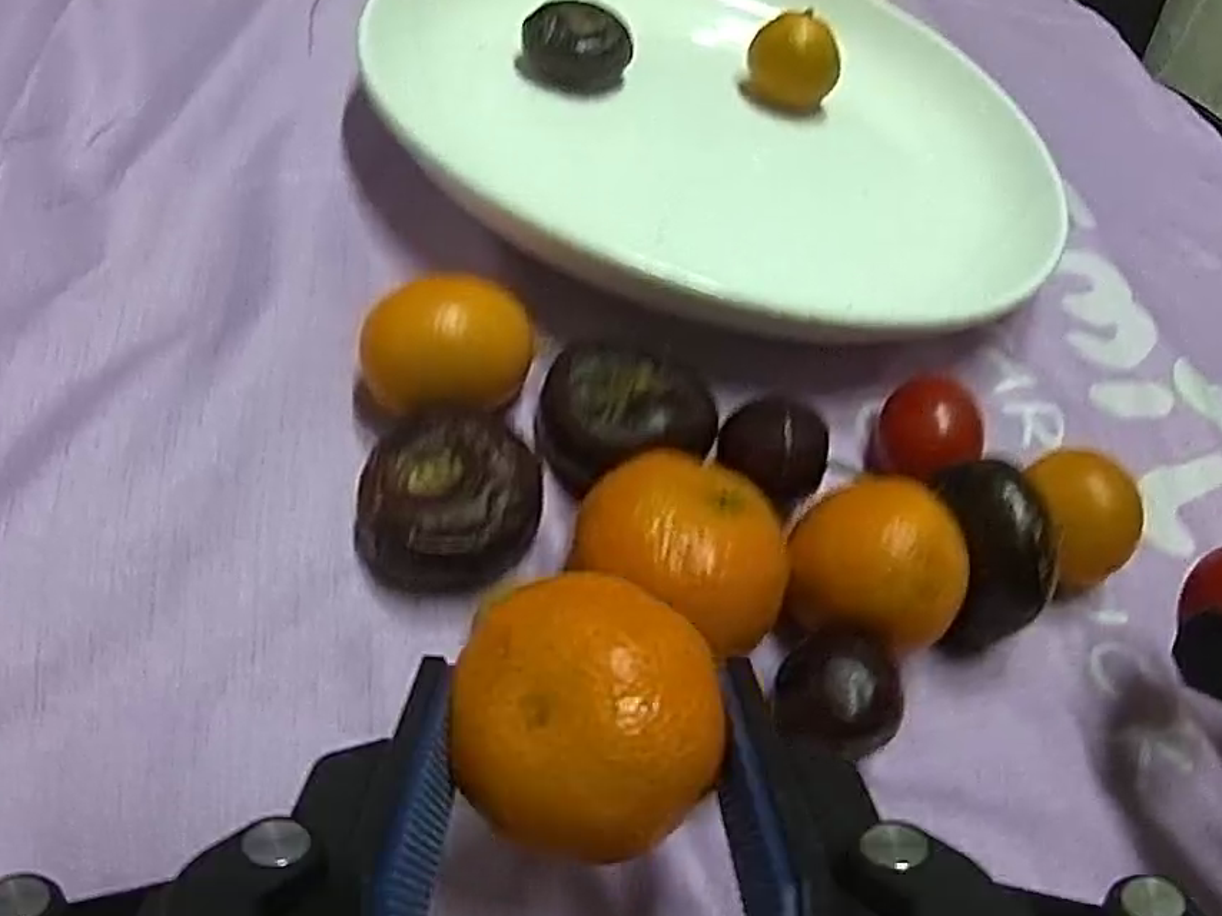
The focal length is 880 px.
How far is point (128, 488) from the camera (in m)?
0.181
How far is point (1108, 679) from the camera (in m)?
0.193
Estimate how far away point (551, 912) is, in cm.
14.4
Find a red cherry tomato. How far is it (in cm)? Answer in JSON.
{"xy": [926, 428], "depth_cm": 20.8}
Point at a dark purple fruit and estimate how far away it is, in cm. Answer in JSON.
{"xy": [776, 441], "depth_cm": 19.5}
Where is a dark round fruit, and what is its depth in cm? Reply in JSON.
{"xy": [450, 485], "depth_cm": 17.9}
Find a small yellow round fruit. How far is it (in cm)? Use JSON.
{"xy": [792, 59], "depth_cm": 29.8}
